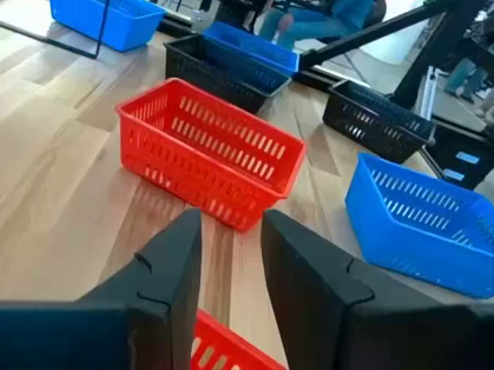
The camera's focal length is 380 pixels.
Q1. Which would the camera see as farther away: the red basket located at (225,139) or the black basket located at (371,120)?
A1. the black basket

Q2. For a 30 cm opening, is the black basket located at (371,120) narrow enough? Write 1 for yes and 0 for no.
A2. 1

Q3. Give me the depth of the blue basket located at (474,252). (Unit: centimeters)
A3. 31.9 cm

